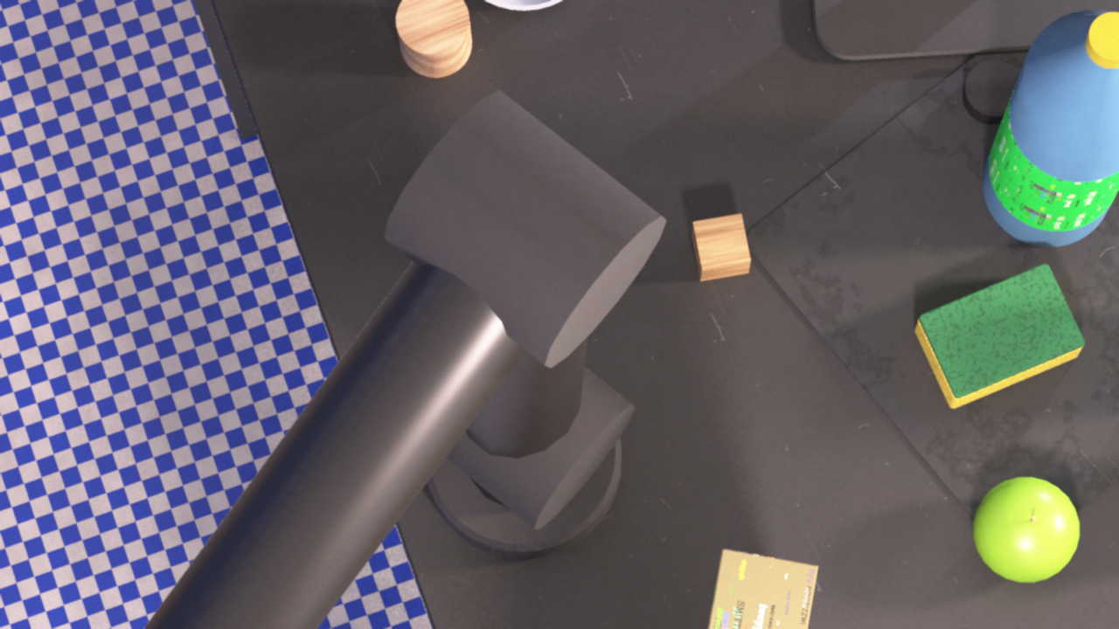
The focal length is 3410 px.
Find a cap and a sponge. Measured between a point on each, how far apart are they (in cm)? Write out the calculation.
Cap: at (990, 91), depth ~ 230.8 cm
Sponge: at (999, 335), depth ~ 224.9 cm
Gap across the image ~ 16.5 cm
Depth gap = 230.8 - 224.9 = 5.9 cm
Total distance = sqrt(gap across the image**2 + depth gap**2) = sqrt(16.5**2 + 5.9**2) = 17.5 cm
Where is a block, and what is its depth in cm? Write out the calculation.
Pixel: (720, 247)
Opposite edges: (715, 218), (726, 276)
Apparent size = sqrt((726 - 715)**2 + (276 - 218)**2) = 59 px
Actual size ~ 3.9 cm
Depth = focal length * actual size / apparent size = 3410 * 3.9 / 59 = 225.4 cm
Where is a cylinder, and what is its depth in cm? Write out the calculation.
Pixel: (434, 36)
Opposite edges: (399, 38), (470, 38)
Apparent size = 470 - 399 = 71 px
Actual size ~ 4.8 cm
Depth = focal length * actual size / apparent size = 3410 * 4.8 / 71 = 230.5 cm
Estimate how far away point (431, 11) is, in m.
2.30
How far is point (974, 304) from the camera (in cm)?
225.5
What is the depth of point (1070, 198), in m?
2.19
